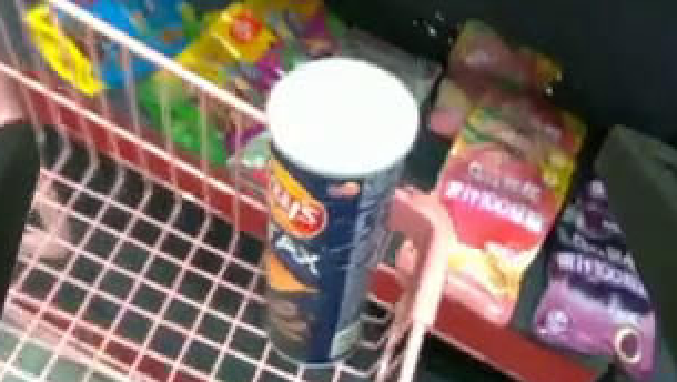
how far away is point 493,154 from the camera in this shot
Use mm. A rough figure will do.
694
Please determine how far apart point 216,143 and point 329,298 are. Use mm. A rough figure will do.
289
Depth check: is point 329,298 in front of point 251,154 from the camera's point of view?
yes
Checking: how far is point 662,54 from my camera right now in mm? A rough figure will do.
730
